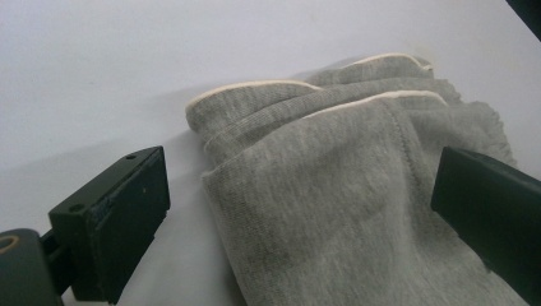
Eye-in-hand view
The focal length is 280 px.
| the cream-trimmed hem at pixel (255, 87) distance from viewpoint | 4.3 inches. |
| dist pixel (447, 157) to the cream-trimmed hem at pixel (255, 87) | 2.8 inches. |
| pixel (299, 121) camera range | 3.6 inches. |
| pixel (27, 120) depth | 4.1 inches. |
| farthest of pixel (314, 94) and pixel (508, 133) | Pixel (508, 133). |
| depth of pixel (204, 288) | 4.1 inches. |
